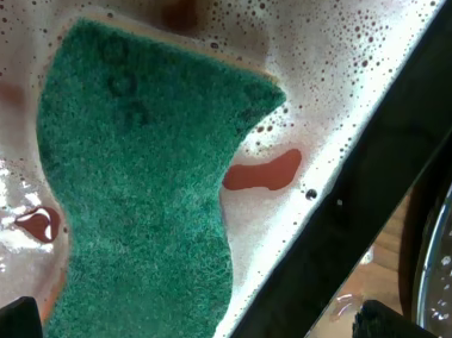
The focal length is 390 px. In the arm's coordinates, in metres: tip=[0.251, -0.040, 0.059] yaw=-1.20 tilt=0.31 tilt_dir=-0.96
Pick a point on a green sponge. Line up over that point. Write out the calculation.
Green sponge: at (136, 194)
Going straight down, the gripper lands at: (160, 242)
Error right in the picture ~ -0.007 m
Error up in the picture ~ 0.019 m
Picture right, in the arm's axes = (cos(yaw), sin(yaw)) = (cos(-1.20), sin(-1.20)) = (0.362, -0.932)
Picture up, in the arm's axes = (-sin(yaw), cos(yaw)) = (0.932, 0.362)
Move = error right * picture right + error up * picture up = -0.007 * (0.362, -0.932) + 0.019 * (0.932, 0.362) = (0.015, 0.013) m
Goal = tip + move = (0.251, -0.040) + (0.015, 0.013) = (0.266, -0.027) m
Length of the move = sqrt(0.015**2 + 0.013**2) = 0.01985 m
Lined up to begin with (within 0.02 m)? 0.01985 < 0.02, so yes
